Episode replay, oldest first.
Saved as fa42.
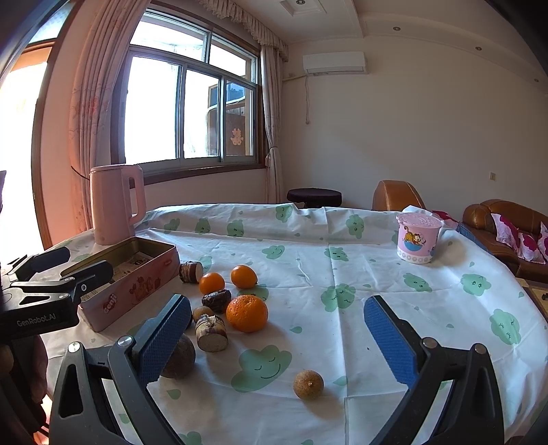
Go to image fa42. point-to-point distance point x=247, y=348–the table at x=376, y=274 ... 9.7 inches
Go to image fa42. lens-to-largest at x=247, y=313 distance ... 8.2 inches
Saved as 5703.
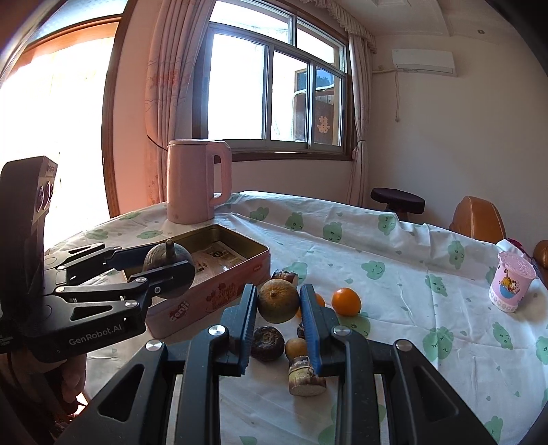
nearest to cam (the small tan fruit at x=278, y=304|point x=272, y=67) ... the small tan fruit at x=278, y=304
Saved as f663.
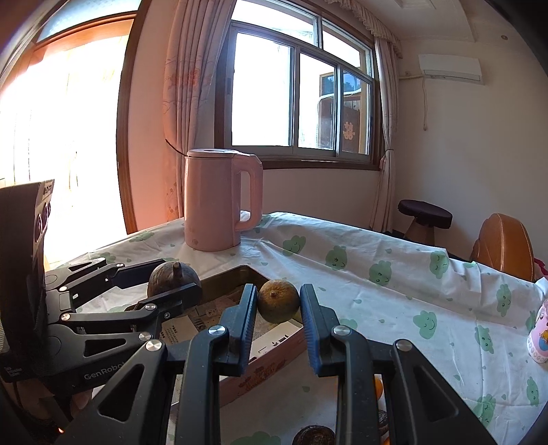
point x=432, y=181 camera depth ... 71.4 inches
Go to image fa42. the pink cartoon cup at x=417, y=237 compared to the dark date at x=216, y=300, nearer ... the dark date
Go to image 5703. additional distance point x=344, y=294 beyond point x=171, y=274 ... 4.1 inches
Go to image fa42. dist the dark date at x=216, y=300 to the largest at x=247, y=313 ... 1.9 inches
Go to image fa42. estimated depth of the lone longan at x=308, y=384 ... 5.3 inches
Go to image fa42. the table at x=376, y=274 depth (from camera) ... 12.8 inches
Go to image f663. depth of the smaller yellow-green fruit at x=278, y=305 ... 4.3 inches
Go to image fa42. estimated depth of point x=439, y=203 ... 76.3 inches
